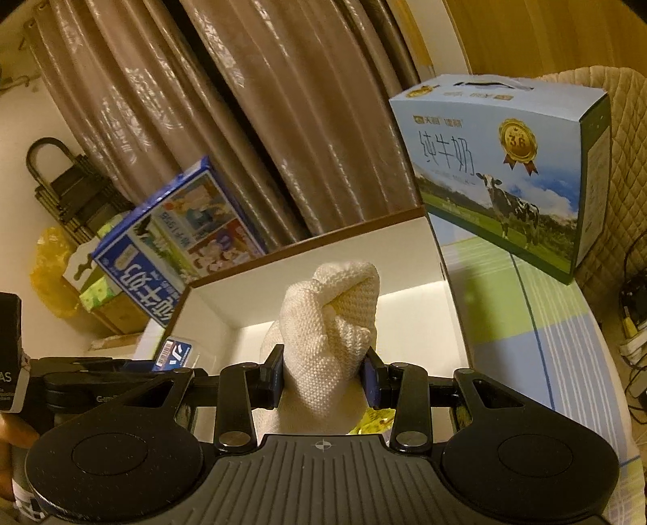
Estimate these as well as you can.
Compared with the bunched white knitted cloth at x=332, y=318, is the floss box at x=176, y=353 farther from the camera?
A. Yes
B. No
A
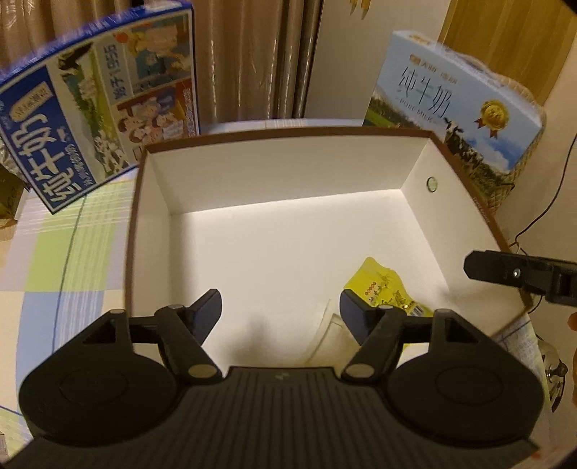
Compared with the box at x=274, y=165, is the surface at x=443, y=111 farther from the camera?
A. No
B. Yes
B
